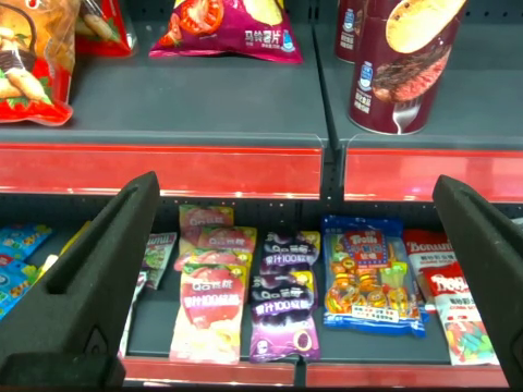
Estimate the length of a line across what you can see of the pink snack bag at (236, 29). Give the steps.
Actual size ≈ 13.2 cm
Opposite edges: (168, 26), (292, 32)
Apparent size = √((292 − 168)² + (32 − 26)²) = 124 px
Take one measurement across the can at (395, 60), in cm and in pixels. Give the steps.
Actual size ≈ 6.2 cm
Opposite edges: (356, 53), (443, 70)
Apparent size = √((443 − 356)² + (70 − 53)²) = 89 px
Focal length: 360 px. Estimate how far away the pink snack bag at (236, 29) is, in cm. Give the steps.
Distance from the camera = focal length × actual size ÷ apparent size = 360 × 13.2 ÷ 124 = 38.3 cm
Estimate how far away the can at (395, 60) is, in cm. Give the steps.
Distance from the camera = focal length × actual size ÷ apparent size = 360 × 6.2 ÷ 89 = 25.1 cm
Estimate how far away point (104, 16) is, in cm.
39.0
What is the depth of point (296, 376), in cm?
54.6
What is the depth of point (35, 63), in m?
0.293
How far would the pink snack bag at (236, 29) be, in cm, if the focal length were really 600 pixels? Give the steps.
Distance from the camera = focal length × actual size ÷ apparent size = 600 × 13.2 ÷ 124 = 63.9 cm
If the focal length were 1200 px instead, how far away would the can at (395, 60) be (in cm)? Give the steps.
Distance from the camera = focal length × actual size ÷ apparent size = 1200 × 6.2 ÷ 89 = 83.6 cm
